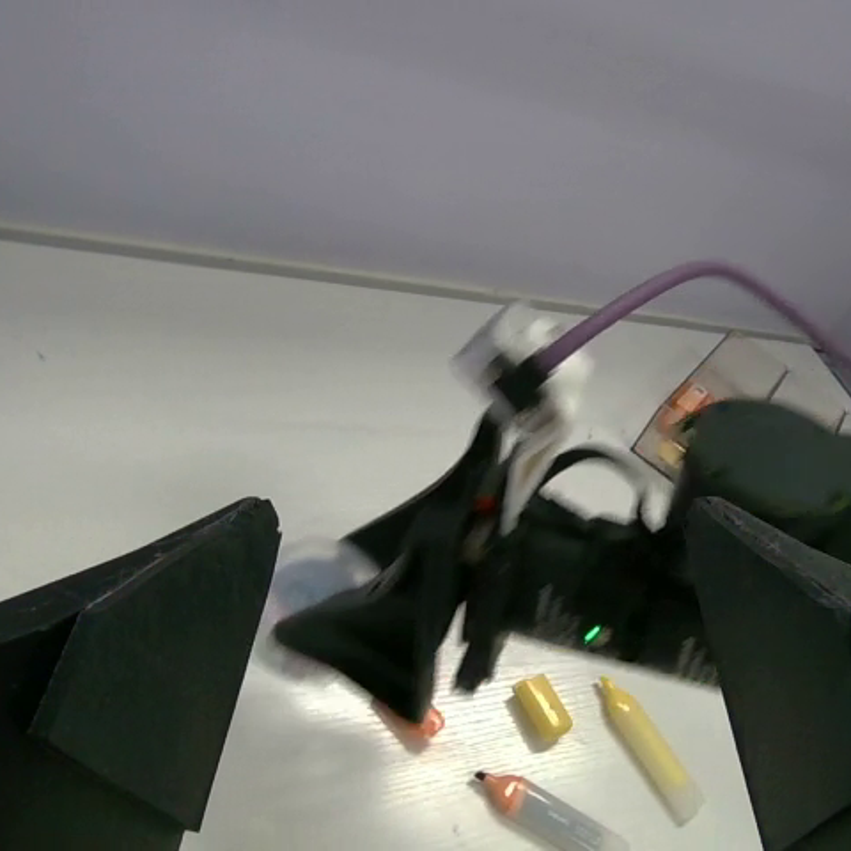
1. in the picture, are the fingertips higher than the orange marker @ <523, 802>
Yes
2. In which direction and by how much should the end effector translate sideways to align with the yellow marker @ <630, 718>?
Right: 9.0cm
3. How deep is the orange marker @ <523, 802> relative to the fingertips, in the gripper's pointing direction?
0.6cm
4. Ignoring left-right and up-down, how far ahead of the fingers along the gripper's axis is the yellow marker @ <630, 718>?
6.5cm
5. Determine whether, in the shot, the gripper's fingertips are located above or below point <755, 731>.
Above
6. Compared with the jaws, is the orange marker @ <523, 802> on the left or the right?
Right
